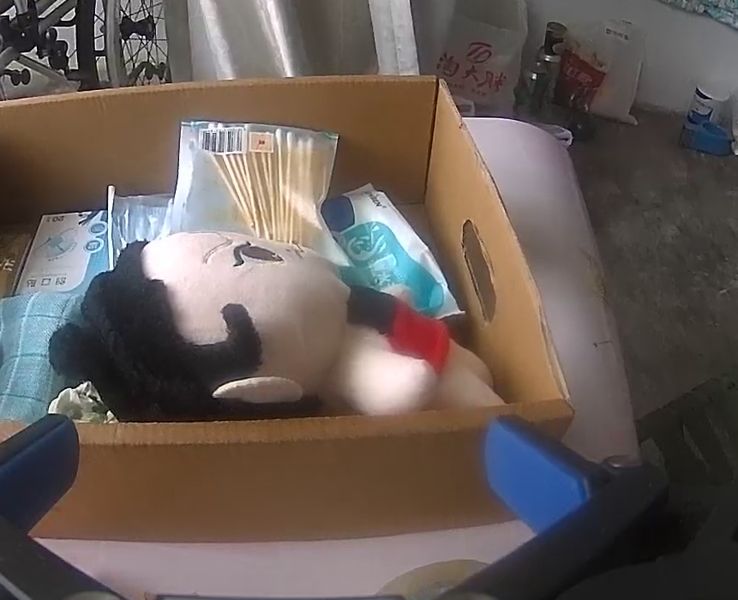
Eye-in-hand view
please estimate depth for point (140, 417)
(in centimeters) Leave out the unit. 26.1
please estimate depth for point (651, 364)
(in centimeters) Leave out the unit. 108.3
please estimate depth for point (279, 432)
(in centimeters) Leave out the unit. 25.3
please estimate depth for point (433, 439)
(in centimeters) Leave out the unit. 26.5
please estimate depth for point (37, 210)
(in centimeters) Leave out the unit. 47.5
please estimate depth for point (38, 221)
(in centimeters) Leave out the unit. 46.9
